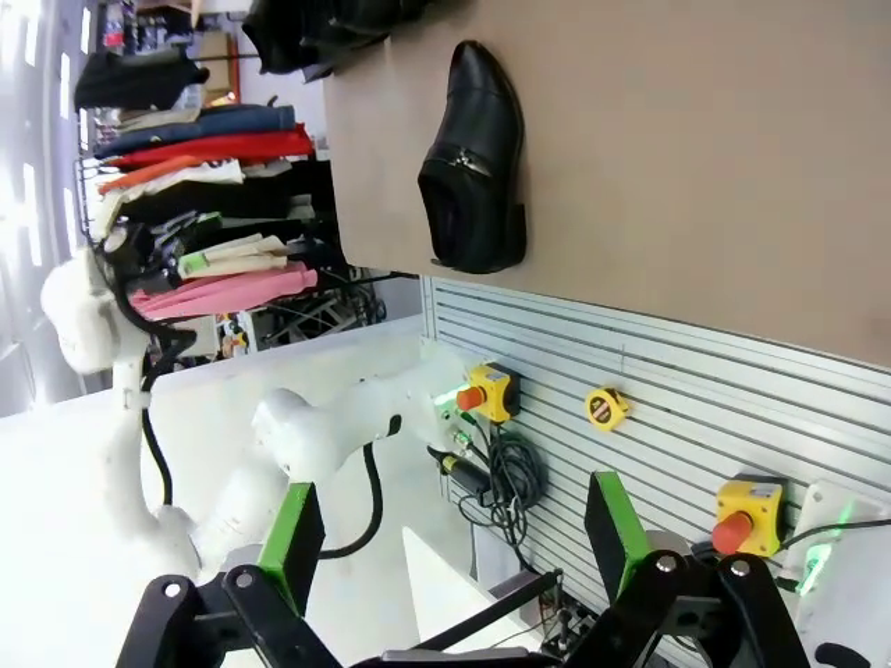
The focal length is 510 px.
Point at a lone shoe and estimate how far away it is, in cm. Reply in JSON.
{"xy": [474, 155], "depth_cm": 50.7}
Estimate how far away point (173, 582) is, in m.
0.09
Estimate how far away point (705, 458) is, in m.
0.57
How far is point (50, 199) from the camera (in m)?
4.00
